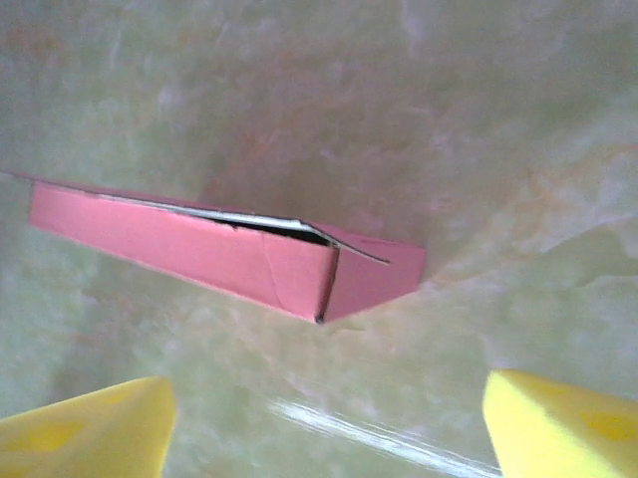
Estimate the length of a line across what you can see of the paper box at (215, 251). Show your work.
True size ≈ 22.7 cm
Endpoints: (29, 213), (412, 292)
Size in the image = sqrt((412 - 29)^2 + (292 - 213)^2) = 391 px
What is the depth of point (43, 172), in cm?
45.0
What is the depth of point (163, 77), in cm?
36.2
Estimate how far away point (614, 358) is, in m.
0.20
